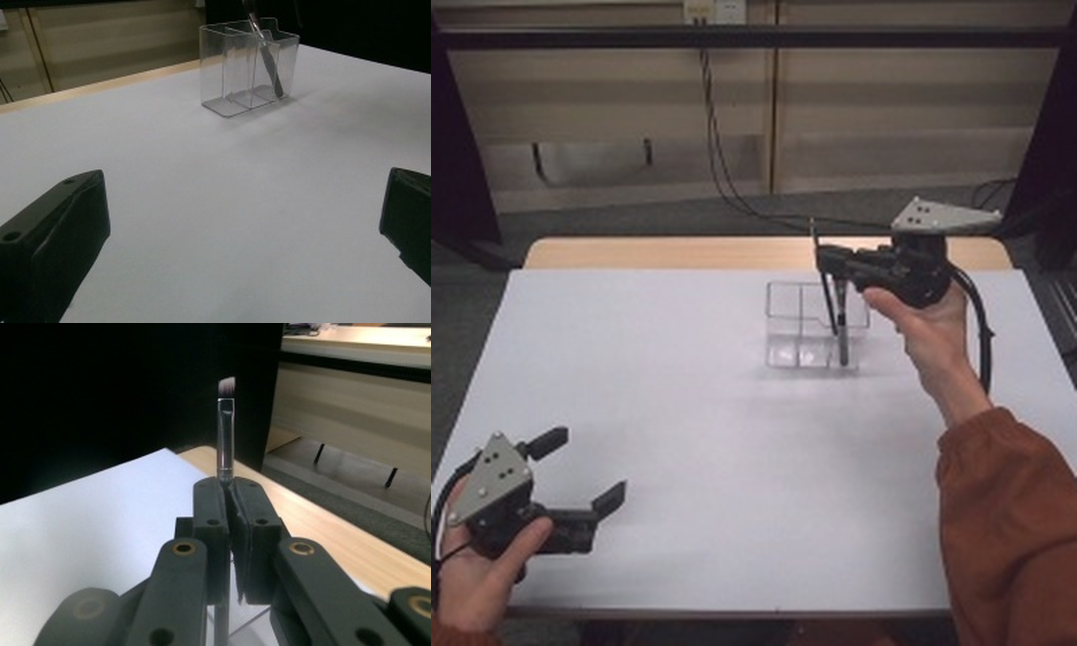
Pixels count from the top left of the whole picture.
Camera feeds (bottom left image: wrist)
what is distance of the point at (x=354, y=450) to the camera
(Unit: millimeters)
Somewhere near 1433 millimeters.
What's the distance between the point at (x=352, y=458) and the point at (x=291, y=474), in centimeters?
It's about 43.8 centimeters.
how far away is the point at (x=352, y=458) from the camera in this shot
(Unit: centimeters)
Looks like 189.8 centimeters.
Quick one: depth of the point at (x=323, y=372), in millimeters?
Its depth is about 1393 millimeters.
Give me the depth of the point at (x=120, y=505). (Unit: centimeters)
Roughly 44.7 centimeters.
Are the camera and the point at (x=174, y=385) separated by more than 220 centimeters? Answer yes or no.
no
